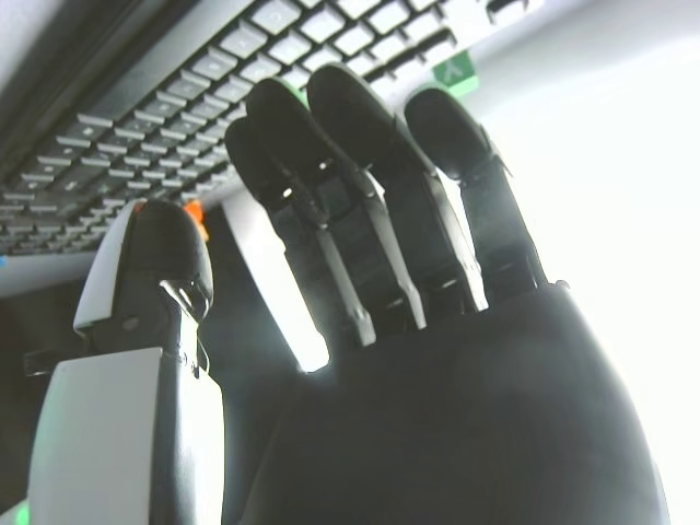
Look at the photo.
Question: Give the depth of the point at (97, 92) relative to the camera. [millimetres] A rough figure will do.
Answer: 164 mm

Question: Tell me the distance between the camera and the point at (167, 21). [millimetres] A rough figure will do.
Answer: 137 mm

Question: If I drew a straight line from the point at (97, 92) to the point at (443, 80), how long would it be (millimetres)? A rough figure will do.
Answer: 273 mm

